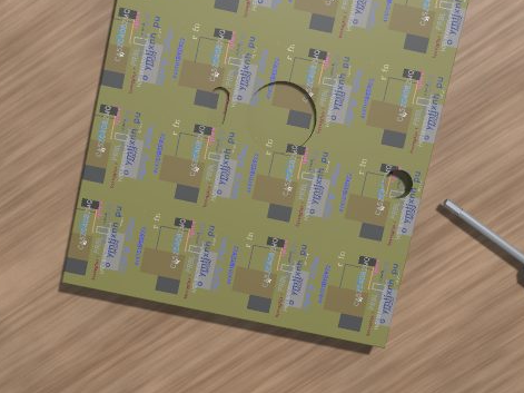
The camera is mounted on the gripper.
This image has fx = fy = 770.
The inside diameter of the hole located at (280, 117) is 3.9 centimeters.
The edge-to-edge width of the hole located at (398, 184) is 1.6 centimeters.
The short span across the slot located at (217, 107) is 1.0 centimeters.
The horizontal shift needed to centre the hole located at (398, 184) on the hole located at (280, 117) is 7.4 centimeters.
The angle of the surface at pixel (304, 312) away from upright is 90 degrees.
